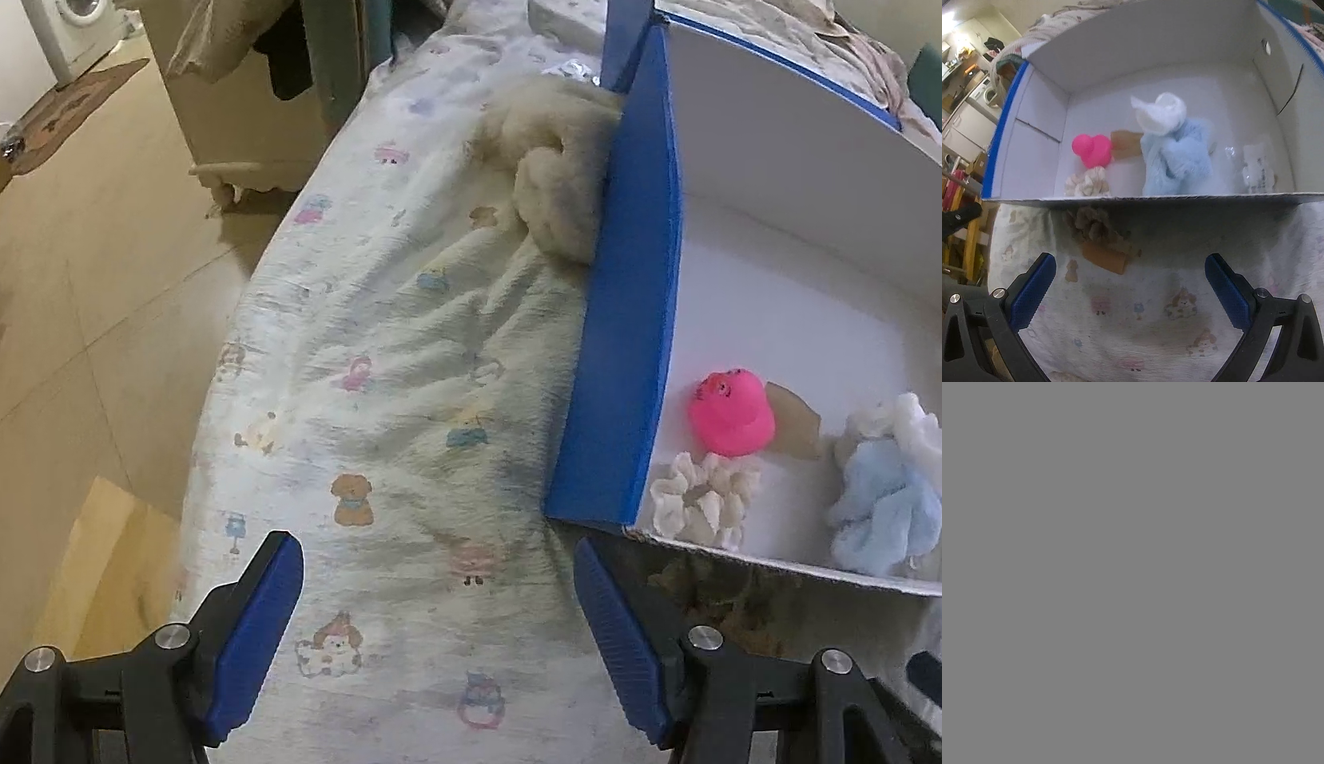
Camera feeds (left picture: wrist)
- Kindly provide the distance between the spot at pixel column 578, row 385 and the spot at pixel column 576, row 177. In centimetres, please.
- Somewhere around 12.2cm.
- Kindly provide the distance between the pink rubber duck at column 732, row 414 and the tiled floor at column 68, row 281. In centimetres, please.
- Somewhere around 130.1cm.
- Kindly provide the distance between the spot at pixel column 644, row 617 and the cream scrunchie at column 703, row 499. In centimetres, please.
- Somewhere around 15.9cm.
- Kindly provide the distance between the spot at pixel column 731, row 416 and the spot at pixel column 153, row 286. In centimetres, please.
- Somewhere around 105.1cm.
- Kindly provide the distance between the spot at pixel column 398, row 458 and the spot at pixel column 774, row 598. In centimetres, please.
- Somewhere around 21.5cm.
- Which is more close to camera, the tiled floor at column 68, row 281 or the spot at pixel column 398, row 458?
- The spot at pixel column 398, row 458 is the nearer one.
